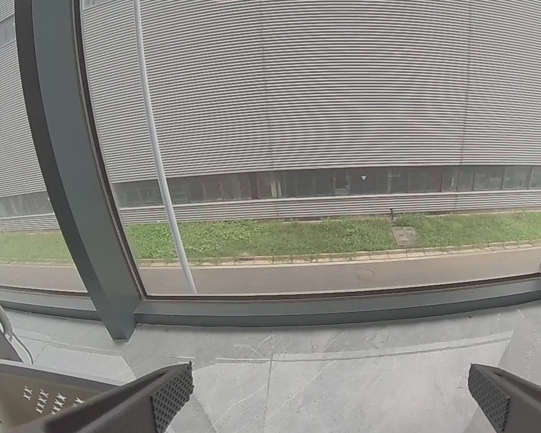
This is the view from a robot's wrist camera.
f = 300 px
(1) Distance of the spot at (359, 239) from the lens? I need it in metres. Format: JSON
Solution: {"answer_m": 0.83}
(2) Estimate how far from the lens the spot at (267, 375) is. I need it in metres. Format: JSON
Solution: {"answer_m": 0.73}
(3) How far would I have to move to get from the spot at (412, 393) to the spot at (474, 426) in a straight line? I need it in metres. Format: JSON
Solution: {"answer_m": 0.17}
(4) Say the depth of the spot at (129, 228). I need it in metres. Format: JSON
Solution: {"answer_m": 0.90}
